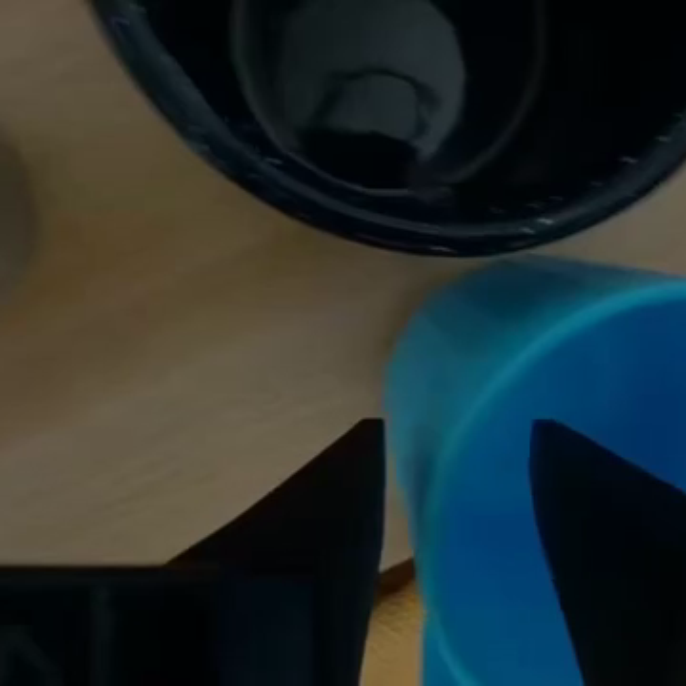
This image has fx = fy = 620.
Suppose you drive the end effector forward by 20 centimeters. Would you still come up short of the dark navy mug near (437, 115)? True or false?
false
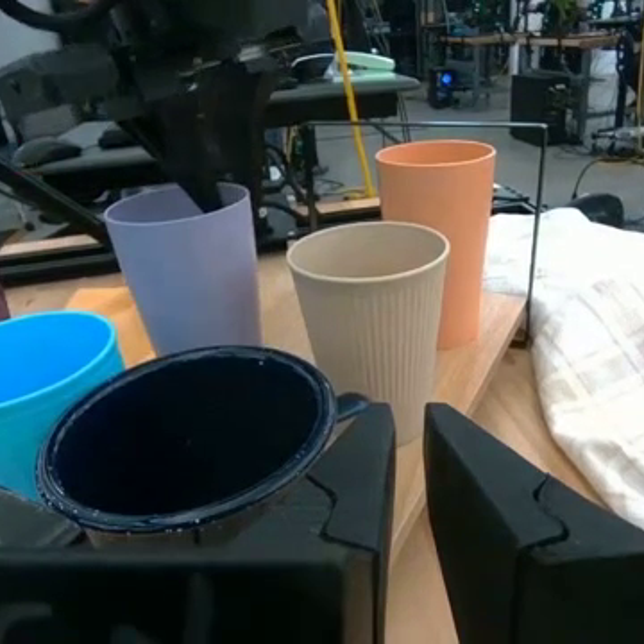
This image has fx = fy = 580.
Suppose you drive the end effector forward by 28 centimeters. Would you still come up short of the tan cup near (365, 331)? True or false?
false
